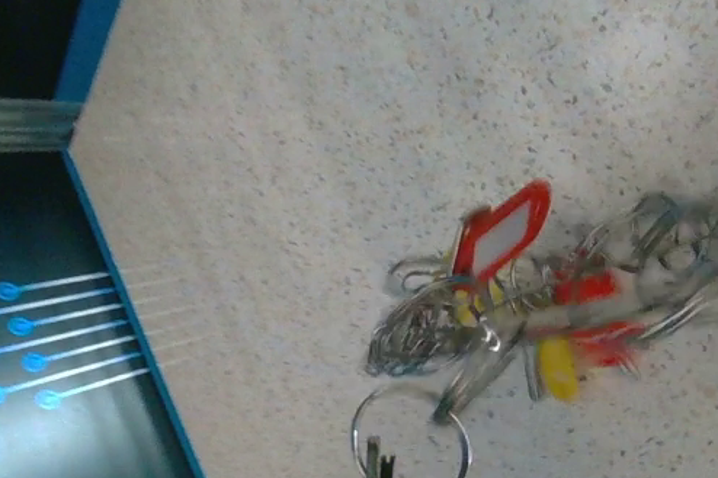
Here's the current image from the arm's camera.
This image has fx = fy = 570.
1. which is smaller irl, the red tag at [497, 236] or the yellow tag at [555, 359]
the yellow tag
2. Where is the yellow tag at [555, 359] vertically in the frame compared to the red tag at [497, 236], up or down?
down
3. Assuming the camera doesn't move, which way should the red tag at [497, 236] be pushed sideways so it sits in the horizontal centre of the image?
left
